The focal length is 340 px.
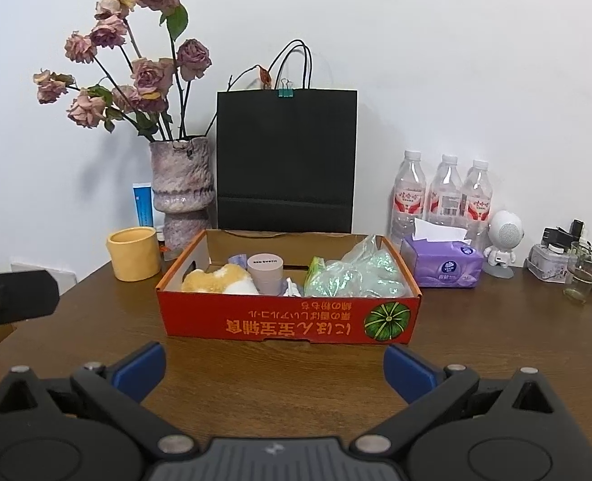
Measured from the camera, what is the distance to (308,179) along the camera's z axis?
1.921ft

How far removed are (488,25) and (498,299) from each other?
566mm

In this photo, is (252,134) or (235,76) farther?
(235,76)

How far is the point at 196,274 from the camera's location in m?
0.474

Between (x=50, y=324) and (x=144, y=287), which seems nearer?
(x=50, y=324)

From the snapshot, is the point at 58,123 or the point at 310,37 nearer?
the point at 310,37

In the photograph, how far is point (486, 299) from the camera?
1.727 ft

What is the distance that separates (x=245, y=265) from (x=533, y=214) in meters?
0.649

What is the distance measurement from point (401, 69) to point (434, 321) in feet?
1.593

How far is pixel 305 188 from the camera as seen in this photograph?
1.941 ft

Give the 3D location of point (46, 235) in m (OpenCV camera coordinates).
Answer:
(-0.842, -0.034, 0.911)

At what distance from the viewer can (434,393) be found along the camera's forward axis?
0.072 meters

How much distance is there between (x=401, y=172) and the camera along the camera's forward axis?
637 millimetres

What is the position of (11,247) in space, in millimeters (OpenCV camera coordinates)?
(-1119, 2, 976)

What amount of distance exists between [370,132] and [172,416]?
608 mm

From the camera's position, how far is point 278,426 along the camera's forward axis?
28.9cm

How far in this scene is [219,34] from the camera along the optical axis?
627mm
